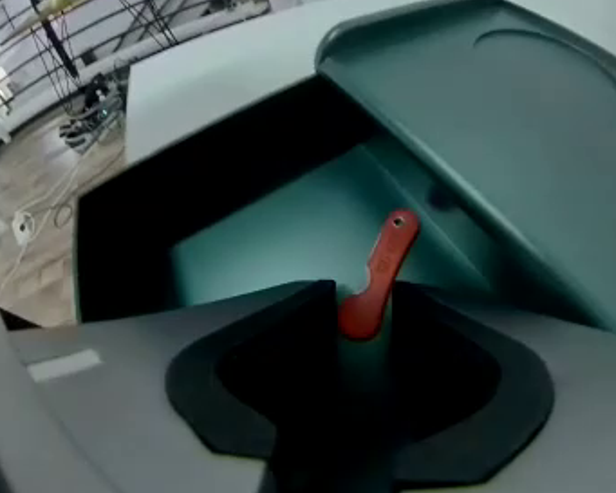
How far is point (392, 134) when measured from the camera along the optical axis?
0.263ft

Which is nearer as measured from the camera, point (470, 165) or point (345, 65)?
point (470, 165)

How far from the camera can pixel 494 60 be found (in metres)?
0.081

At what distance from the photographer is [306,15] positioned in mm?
241

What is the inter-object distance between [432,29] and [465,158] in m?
0.082

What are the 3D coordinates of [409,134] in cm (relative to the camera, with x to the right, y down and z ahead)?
(3.2, -3.4, 7.7)

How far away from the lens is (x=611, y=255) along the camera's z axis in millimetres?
51

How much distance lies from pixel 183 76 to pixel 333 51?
0.625ft

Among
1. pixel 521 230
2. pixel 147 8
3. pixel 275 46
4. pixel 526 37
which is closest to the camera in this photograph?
pixel 521 230

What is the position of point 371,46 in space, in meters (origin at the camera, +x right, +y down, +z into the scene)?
(0.025, -0.086, 0.095)

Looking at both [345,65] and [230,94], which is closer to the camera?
[345,65]

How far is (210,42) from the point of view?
23.9 cm

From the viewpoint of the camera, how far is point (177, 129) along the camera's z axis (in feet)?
0.613

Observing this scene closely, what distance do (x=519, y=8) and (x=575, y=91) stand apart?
0.266 feet

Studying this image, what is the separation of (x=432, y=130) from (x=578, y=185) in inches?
2.06

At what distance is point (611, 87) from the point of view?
0.199 feet

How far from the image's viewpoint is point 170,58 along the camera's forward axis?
9.26 inches

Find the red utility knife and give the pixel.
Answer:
(378, 273)
